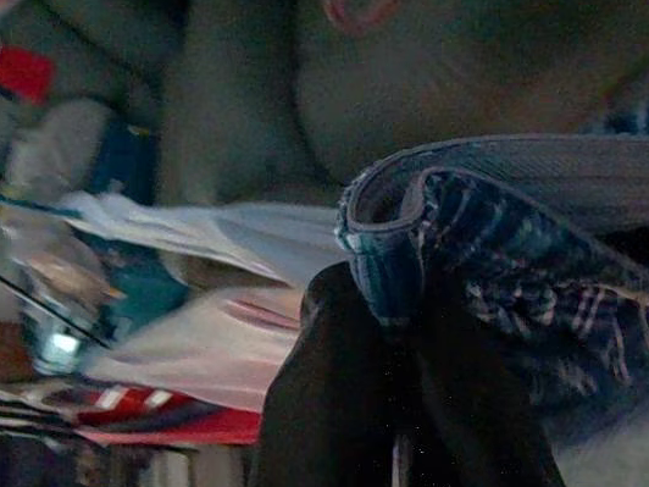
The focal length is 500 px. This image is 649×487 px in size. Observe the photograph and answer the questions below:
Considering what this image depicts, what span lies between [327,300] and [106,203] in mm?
472

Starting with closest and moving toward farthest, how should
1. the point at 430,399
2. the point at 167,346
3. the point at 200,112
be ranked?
1. the point at 430,399
2. the point at 167,346
3. the point at 200,112

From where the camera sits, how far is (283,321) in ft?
1.255

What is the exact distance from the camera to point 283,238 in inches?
17.08

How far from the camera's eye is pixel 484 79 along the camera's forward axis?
0.637m

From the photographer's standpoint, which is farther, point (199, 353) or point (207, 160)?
point (207, 160)

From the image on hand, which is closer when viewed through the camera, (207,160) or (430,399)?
(430,399)

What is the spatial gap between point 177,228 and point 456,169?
1.299ft

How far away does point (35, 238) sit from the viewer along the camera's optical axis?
0.905m

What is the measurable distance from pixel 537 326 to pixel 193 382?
0.366 metres

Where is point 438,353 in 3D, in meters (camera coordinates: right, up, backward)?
(0.015, -0.014, -0.064)

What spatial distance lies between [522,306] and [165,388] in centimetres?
38.9

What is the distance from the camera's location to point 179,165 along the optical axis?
2.906 feet

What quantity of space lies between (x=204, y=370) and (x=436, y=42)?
1.566ft

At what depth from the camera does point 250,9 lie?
3.041 feet

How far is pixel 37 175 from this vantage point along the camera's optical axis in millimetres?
1000

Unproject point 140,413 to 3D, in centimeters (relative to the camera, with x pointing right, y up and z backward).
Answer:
(-16.6, -15.3, -44.7)

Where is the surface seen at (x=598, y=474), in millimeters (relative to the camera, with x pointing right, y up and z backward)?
(423, -357, -730)

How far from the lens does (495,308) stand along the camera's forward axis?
107 millimetres

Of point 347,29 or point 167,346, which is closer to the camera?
point 167,346

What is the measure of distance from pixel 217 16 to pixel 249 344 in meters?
0.746

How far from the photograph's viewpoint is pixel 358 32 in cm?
72.6

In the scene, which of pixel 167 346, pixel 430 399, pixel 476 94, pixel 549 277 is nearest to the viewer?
pixel 430 399
